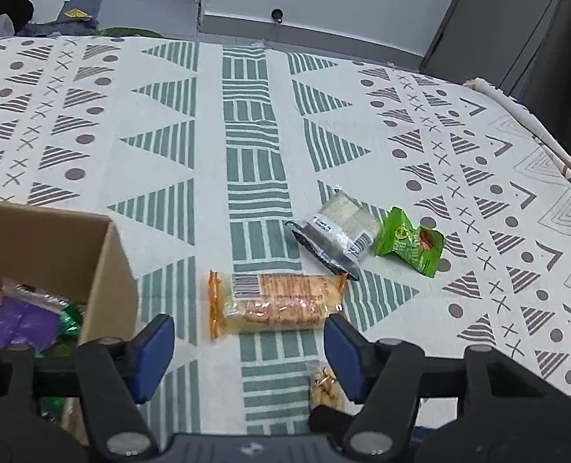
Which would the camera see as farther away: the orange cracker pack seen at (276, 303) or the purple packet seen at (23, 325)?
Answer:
orange cracker pack
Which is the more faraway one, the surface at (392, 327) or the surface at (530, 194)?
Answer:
surface at (530, 194)
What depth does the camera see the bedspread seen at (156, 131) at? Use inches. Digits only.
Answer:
15.1
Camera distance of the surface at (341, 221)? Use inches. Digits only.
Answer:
13.0
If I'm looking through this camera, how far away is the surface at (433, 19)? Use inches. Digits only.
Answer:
56.8
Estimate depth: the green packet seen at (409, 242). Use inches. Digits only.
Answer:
13.4
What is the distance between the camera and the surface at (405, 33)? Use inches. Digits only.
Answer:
58.8
